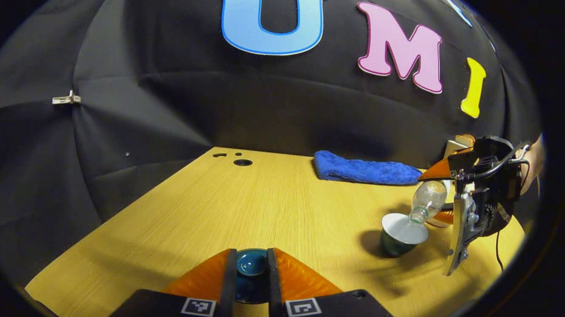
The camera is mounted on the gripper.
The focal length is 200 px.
Q1. Work out how far the surface at (x=320, y=121) is from the camera's viewpoint.
Options: 0.320 metres | 0.579 metres
A1. 0.579 metres

Q2. Not the pixel distance, the real one: how far is the surface at (x=253, y=200) from the surface at (x=189, y=256)?
Options: 0.356 metres | 0.183 metres | 0.094 metres
A2. 0.183 metres

Q3. Range to the surface at (x=253, y=200)?
Options: 0.090 metres | 0.178 metres | 0.045 metres | 0.351 metres
A3. 0.351 metres

